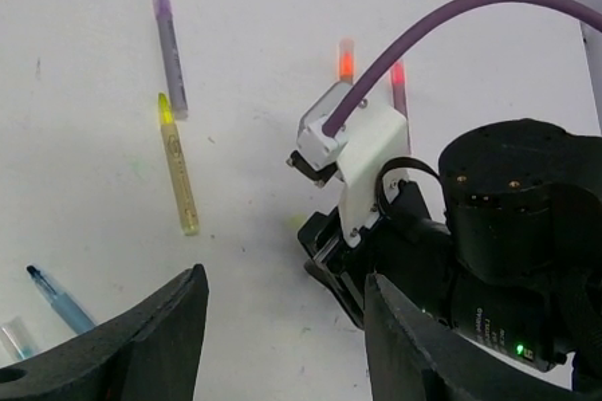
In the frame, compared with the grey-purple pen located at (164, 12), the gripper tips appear lower.
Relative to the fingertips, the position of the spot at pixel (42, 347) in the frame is lower.
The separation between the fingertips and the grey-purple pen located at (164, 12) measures 32.5 centimeters.
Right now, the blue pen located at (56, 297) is 22.4 centimeters from the gripper tips.
